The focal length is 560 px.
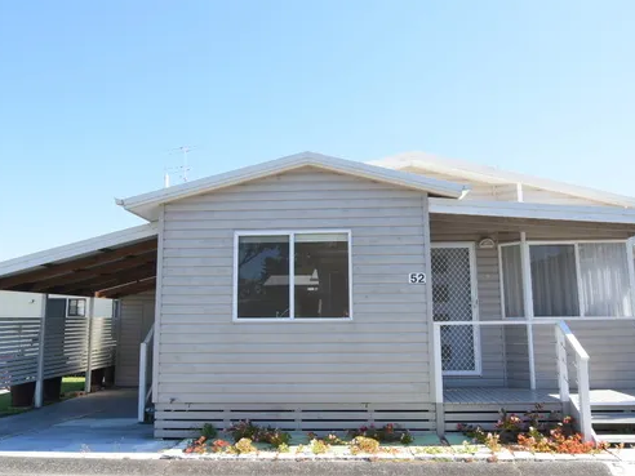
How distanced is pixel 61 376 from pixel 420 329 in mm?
8740

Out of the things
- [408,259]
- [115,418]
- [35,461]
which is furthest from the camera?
[115,418]

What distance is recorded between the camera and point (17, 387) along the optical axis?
11254 millimetres

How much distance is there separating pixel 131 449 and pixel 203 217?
3187 mm

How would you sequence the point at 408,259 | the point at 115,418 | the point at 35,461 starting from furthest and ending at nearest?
the point at 115,418
the point at 408,259
the point at 35,461

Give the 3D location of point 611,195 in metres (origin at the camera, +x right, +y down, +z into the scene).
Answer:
(5.62, -0.81, 10.76)

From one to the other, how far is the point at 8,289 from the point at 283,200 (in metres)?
5.58

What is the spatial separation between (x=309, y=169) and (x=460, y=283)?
349 centimetres

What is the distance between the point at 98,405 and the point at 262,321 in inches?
223

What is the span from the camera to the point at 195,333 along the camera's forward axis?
7.82m

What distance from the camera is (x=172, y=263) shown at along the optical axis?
26.1 ft

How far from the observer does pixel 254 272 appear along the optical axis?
794cm

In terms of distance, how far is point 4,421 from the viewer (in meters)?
9.58

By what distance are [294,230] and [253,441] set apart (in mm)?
2838

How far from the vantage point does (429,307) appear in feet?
25.2

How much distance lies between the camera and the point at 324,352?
769 centimetres

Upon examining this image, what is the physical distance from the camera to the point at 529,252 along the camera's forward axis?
30.1 feet

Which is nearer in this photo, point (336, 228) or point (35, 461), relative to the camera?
point (35, 461)

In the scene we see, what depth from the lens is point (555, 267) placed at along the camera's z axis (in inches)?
361

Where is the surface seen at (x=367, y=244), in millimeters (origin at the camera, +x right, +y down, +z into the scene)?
(691, 90, 7839)

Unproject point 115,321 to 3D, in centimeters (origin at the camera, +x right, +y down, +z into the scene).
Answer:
(-554, 230, 1546)

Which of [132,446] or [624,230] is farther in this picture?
[624,230]

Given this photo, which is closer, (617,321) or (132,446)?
(132,446)
